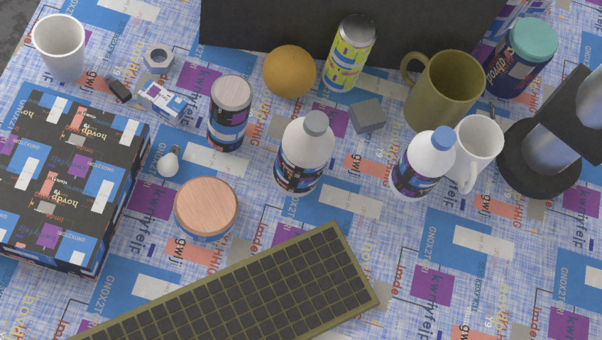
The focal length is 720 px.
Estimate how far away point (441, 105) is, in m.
0.99
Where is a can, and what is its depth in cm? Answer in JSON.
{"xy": [348, 52], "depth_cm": 98.0}
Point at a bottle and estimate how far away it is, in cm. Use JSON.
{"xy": [303, 154], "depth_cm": 89.0}
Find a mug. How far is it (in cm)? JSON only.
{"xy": [450, 81], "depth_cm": 107.5}
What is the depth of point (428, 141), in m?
0.92
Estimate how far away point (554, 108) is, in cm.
91.8
